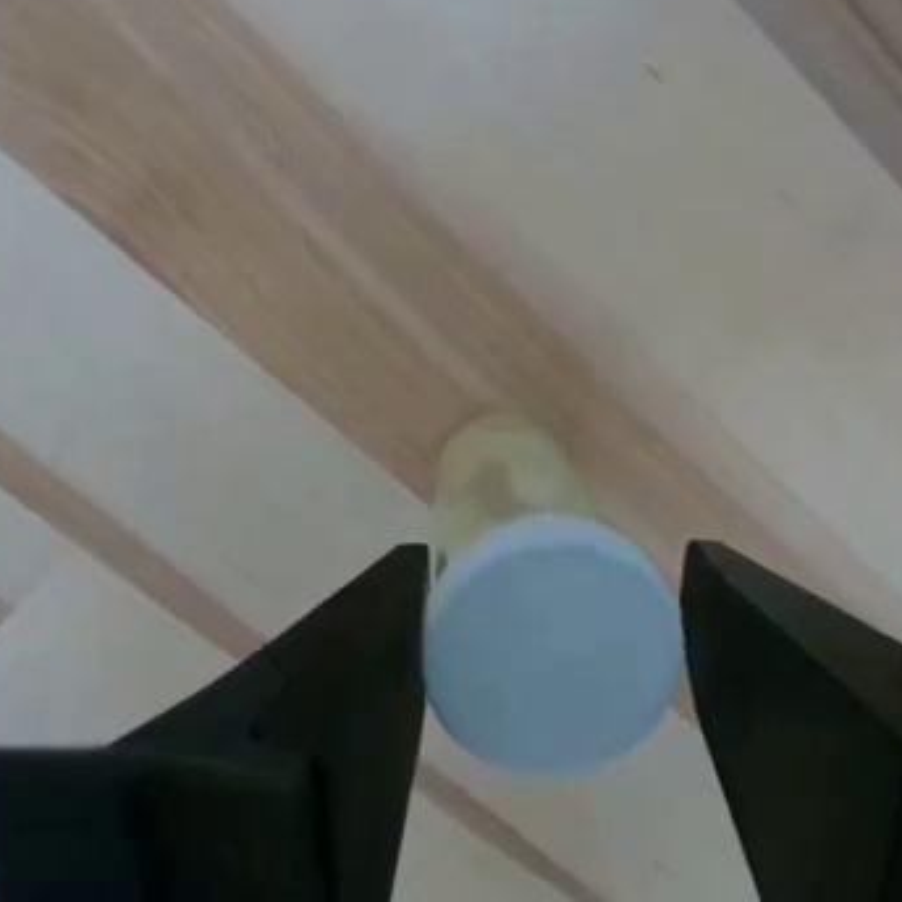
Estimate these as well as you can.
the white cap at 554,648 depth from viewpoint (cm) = 8.6
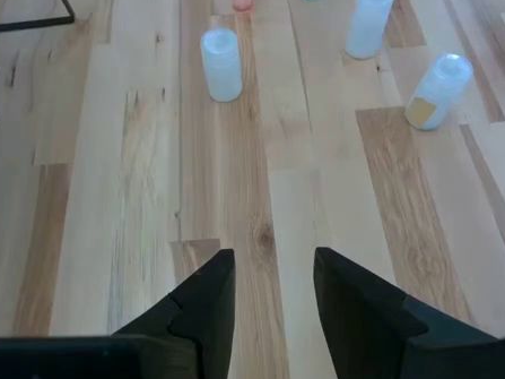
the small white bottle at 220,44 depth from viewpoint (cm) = 30.5
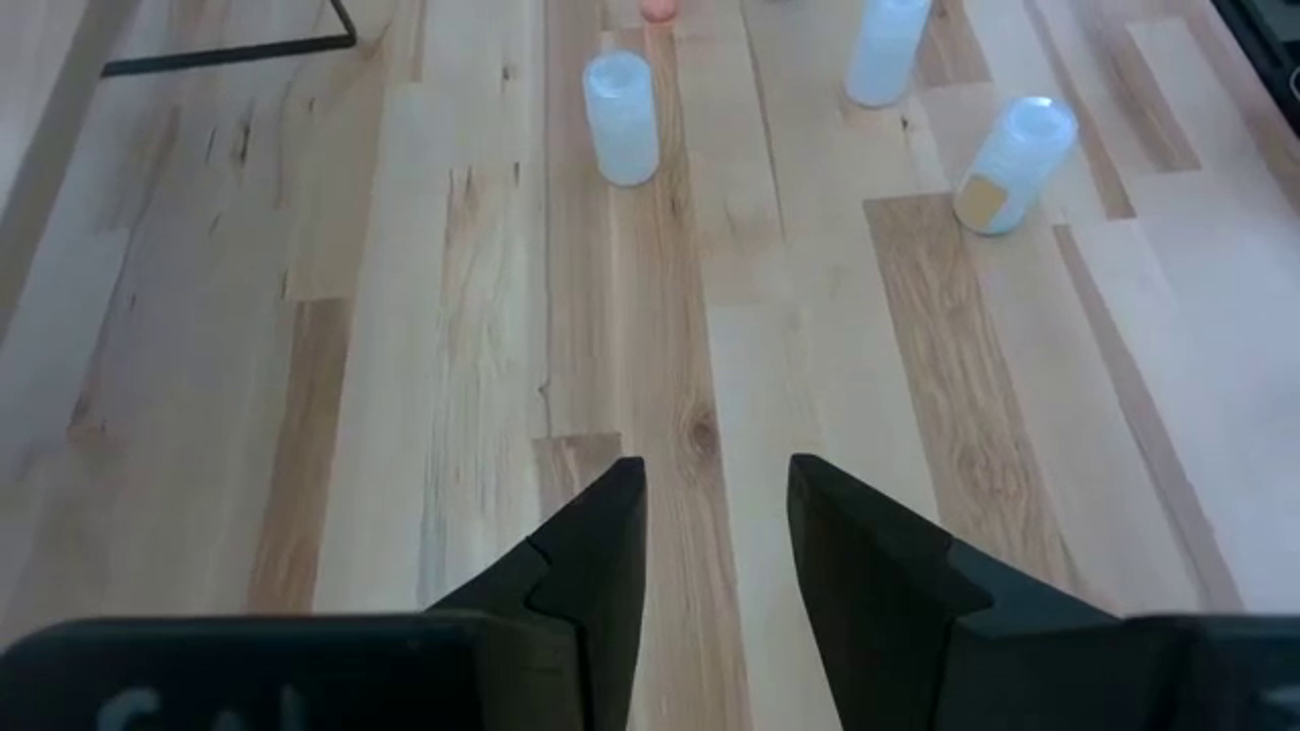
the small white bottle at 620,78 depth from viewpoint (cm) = 30.4
